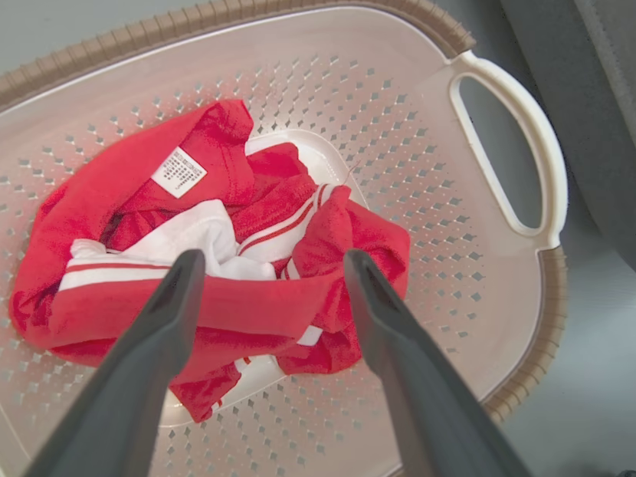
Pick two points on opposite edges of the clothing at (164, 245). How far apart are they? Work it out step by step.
True span: about 19.9 cm
Opposite edges: (75, 175), (327, 372)
Span in the image = sqrt((327 - 75)^2 + (372 - 175)^2) = 320 px
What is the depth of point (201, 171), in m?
0.240
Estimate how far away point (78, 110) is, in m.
0.197
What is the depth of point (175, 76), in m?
0.210
